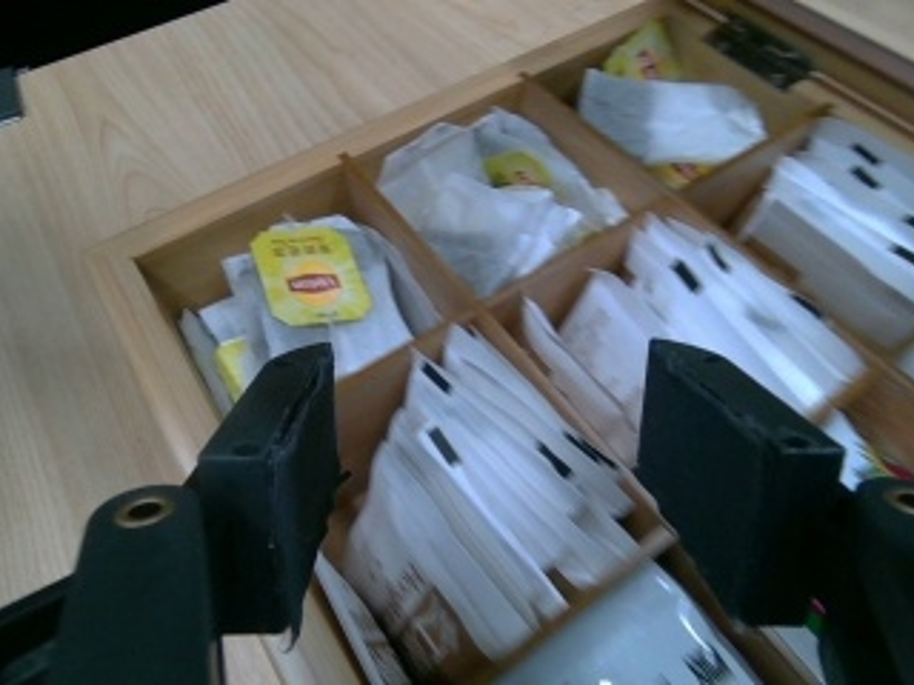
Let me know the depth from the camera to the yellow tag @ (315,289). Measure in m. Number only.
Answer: 0.170
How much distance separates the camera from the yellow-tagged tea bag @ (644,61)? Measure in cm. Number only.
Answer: 22.6
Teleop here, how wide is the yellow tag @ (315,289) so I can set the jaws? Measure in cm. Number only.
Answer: 2.7
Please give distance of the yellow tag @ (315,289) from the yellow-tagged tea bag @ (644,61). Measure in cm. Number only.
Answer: 15.1
